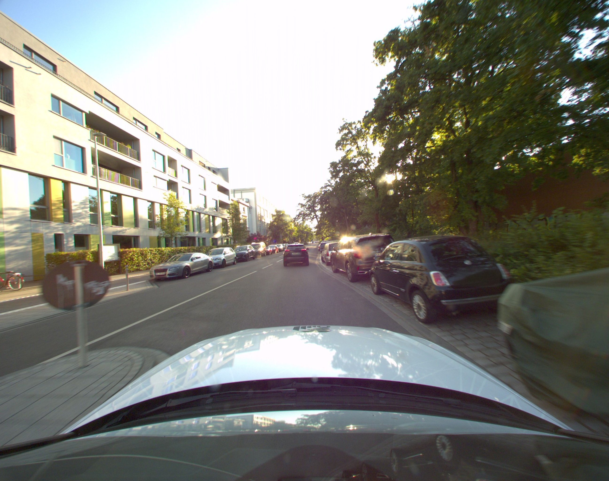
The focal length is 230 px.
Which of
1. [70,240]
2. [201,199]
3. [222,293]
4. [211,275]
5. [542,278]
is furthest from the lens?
[201,199]

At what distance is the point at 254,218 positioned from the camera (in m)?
66.0

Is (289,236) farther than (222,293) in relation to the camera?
Yes

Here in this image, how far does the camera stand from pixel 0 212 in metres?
12.8

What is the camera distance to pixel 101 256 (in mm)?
13804

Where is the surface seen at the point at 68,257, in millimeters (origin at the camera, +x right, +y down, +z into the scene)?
(-14500, 1090, 13755)

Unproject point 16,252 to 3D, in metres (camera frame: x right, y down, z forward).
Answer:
(-17.15, 0.76, 13.37)

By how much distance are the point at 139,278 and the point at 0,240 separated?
7.96 meters

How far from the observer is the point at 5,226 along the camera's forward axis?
12.9m

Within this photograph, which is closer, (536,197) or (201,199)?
(536,197)

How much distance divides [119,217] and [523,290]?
2679 cm

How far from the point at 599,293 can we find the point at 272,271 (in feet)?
39.4

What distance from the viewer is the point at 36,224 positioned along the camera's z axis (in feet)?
47.2

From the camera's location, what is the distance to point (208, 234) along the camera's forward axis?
120 feet

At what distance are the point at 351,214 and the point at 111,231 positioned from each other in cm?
2911

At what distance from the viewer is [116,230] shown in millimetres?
20024

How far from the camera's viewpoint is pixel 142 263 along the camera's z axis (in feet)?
57.2

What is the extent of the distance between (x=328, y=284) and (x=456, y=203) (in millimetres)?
6605

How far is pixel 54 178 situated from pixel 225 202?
94.1 ft

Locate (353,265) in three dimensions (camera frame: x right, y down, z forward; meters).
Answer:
(1.54, 0.90, 7.87)

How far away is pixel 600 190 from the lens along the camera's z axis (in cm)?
1791

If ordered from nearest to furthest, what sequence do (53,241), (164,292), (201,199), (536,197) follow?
1. (164,292)
2. (53,241)
3. (536,197)
4. (201,199)

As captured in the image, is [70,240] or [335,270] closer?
[335,270]
